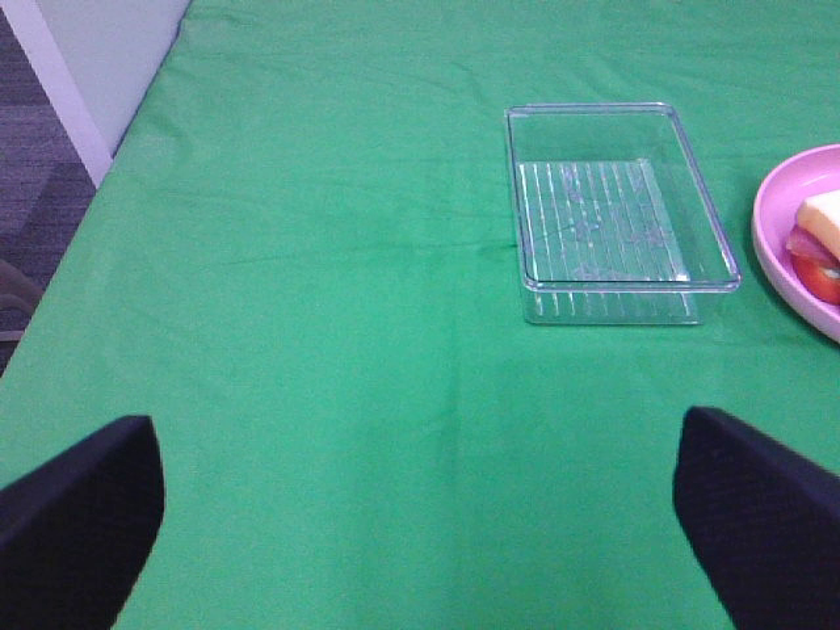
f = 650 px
the white bread slice at (818, 215) left/right of gripper:
Right.
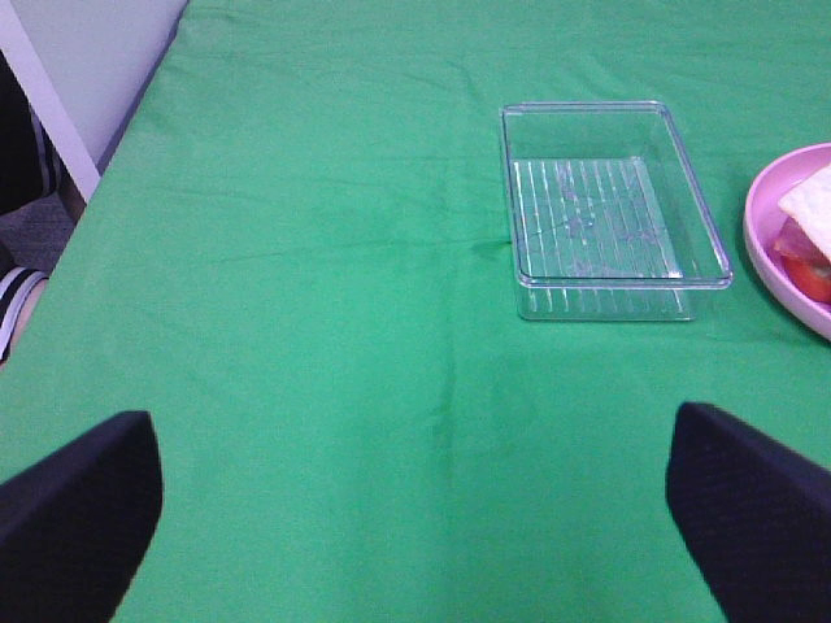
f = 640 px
the white bread slice at (806, 201) left/right of gripper:
Right.
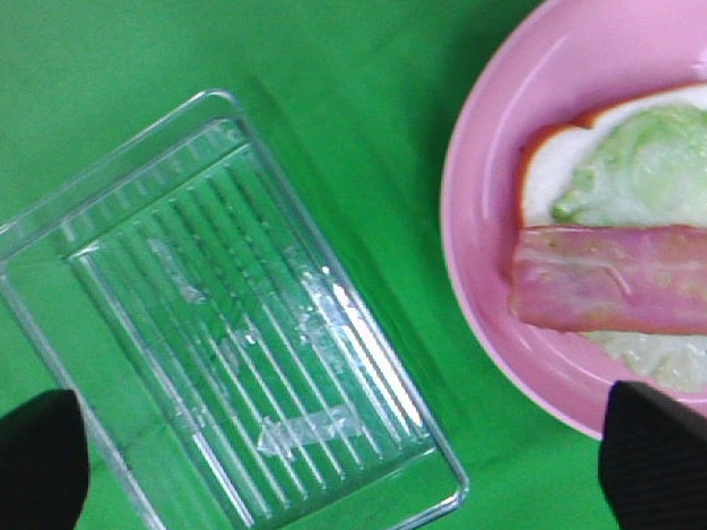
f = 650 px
the white bread slice at (550, 163) left/right of gripper:
Right.
